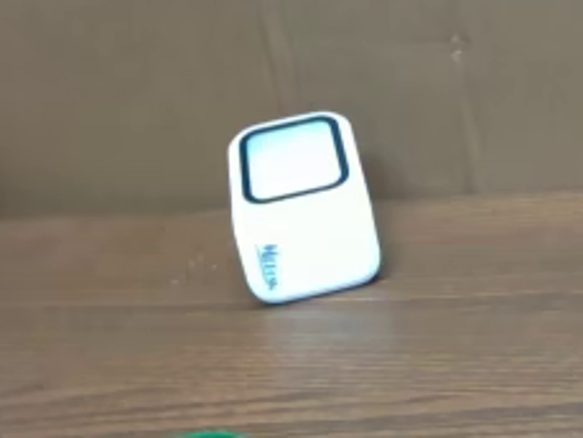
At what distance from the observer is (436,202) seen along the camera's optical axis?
2.120 feet

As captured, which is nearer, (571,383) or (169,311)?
(571,383)

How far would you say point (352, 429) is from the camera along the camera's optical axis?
0.413 m

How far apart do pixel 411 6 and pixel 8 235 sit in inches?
17.32

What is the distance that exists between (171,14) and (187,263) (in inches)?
8.01

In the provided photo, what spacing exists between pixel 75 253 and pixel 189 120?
0.148 metres

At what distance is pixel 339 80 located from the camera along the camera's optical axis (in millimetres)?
650

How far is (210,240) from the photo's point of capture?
0.683m

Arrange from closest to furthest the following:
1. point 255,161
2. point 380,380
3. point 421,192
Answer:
point 380,380, point 255,161, point 421,192

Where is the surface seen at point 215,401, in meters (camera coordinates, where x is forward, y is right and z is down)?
(0.469, -0.041, 0.102)

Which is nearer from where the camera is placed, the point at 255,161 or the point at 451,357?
the point at 451,357

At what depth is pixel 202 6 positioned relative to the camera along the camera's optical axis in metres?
0.671

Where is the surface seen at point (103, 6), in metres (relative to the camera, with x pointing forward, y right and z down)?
(0.710, -0.152, -0.175)

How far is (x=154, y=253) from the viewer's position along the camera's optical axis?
687mm

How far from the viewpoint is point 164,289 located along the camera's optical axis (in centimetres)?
62.0

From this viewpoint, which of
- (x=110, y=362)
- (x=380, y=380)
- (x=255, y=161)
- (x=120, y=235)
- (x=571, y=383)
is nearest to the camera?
(x=571, y=383)

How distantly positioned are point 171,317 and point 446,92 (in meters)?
0.258

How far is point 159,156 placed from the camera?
2.485ft

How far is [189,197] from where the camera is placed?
76.3cm

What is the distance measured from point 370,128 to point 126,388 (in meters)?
0.280

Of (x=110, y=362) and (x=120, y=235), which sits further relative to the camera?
(x=120, y=235)

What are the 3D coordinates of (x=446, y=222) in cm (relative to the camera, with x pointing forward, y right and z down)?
(60.7, 11.7, 0.3)

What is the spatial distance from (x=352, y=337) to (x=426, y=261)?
0.096 m
